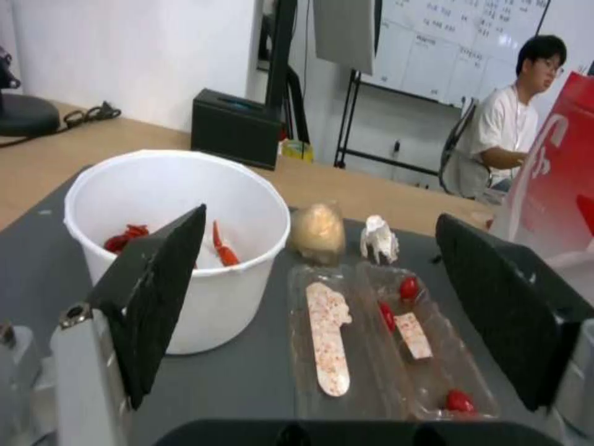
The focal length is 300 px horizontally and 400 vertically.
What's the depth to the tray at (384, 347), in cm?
The depth is 33.4 cm.

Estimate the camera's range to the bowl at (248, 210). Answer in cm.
It's about 40.5 cm away.

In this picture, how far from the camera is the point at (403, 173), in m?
I'd estimate 3.341 m.

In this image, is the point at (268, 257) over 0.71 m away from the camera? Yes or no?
No.

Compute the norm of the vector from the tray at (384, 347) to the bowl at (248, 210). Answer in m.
It's about 0.213 m.

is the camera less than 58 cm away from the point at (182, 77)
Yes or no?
No.

